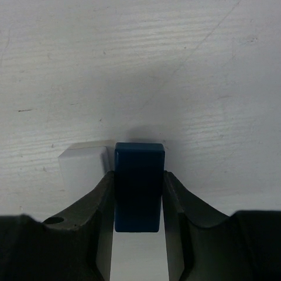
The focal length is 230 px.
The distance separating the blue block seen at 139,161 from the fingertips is 0.017 m.
